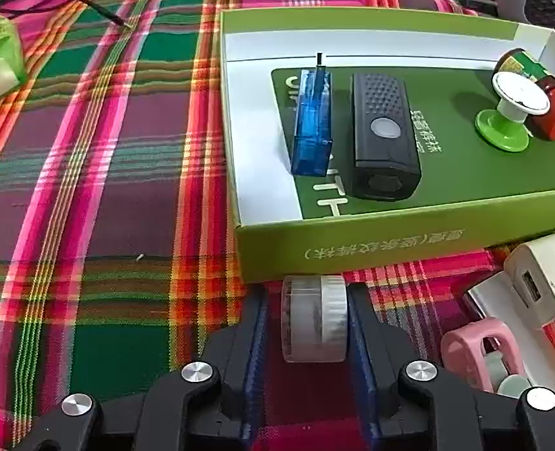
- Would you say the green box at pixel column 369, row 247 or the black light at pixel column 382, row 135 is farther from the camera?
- the black light
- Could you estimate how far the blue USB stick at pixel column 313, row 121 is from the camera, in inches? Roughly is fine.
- roughly 6 in
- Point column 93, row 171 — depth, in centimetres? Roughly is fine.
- roughly 17 cm
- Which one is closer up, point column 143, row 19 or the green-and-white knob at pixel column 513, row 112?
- the green-and-white knob at pixel column 513, row 112
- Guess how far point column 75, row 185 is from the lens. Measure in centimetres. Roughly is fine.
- roughly 17 cm
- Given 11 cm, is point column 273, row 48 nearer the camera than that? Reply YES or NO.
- NO
